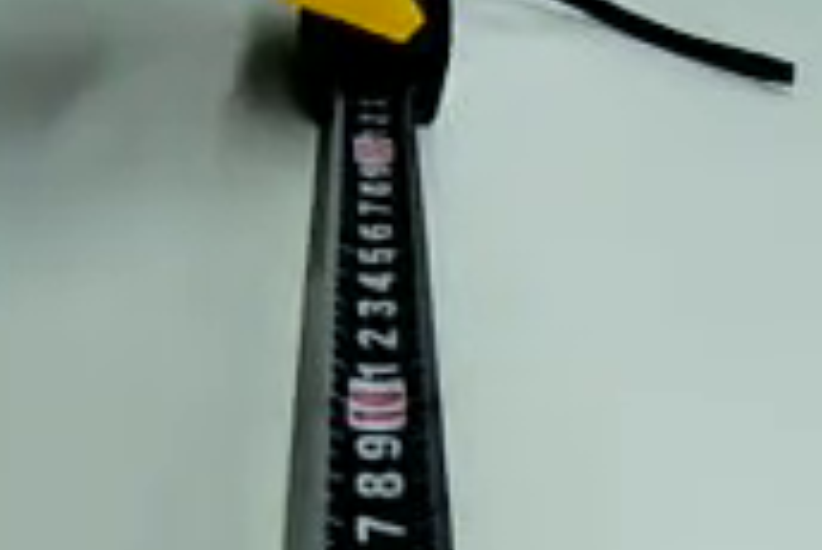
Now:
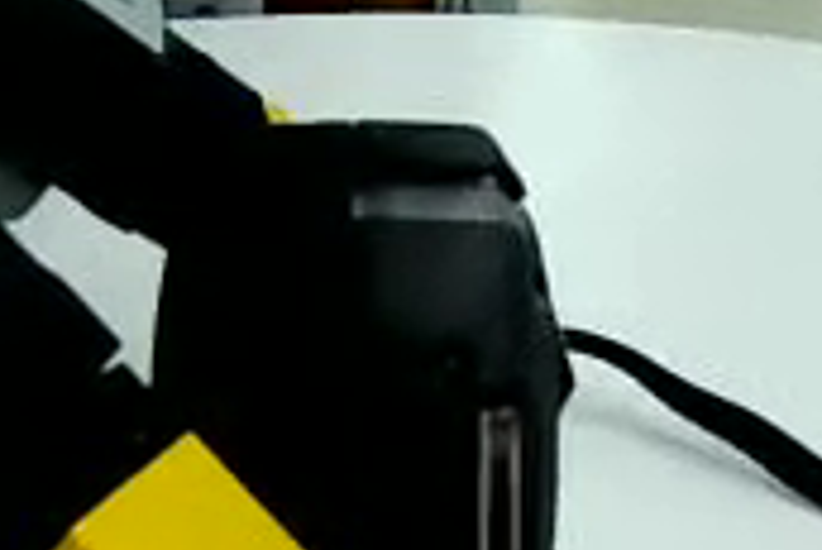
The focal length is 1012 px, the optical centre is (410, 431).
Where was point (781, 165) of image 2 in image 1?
out of view
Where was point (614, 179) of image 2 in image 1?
out of view
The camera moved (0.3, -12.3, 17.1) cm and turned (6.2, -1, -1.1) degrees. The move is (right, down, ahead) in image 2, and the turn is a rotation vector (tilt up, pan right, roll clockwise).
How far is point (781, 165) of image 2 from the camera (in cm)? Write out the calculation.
In image 1: out of view, so can't triangulate
Depth ≈ 33.4 cm
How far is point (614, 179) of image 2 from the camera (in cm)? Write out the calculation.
In image 1: out of view, so can't triangulate
Depth ≈ 31.5 cm
